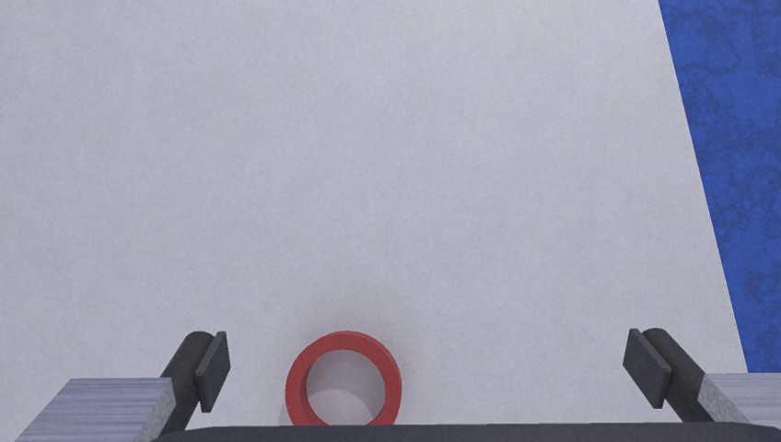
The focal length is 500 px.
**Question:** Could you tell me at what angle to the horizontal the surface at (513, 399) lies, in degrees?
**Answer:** 0

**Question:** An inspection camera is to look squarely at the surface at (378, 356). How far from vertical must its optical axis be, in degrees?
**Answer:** 0

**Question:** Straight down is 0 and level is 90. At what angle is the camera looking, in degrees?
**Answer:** 6

